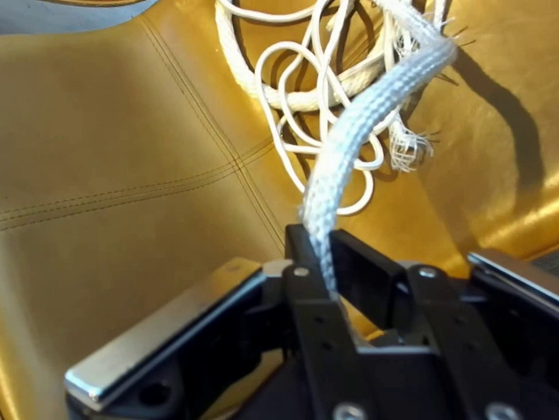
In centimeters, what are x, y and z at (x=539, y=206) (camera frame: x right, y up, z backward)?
(19.0, 0.2, -32.9)

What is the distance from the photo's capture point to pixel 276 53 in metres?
0.432

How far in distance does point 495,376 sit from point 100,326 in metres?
0.270

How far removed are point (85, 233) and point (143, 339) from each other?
25.4 centimetres

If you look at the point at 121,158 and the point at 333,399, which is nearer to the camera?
the point at 333,399

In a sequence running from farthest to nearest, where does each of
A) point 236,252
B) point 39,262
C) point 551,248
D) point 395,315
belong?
point 236,252 → point 551,248 → point 39,262 → point 395,315

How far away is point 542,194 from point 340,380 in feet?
1.021

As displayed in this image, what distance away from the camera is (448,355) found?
0.283 feet

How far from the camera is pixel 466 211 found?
1.169 ft

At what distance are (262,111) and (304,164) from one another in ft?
0.242

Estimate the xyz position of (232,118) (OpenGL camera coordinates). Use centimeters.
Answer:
(-5.1, 9.7, -45.1)

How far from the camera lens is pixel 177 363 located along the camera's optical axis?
9.4cm

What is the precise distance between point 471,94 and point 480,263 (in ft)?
0.835

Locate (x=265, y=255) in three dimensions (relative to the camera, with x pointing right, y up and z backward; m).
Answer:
(-0.014, -0.044, -0.412)

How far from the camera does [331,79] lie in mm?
398

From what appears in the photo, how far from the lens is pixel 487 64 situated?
13.38 inches

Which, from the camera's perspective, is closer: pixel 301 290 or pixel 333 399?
pixel 333 399

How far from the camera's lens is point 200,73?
0.456 meters

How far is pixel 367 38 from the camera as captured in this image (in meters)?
0.386

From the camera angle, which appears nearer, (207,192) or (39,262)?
(39,262)

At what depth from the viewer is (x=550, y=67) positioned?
31.8 cm

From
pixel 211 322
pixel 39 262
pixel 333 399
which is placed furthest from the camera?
pixel 39 262

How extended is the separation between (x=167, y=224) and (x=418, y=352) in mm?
301
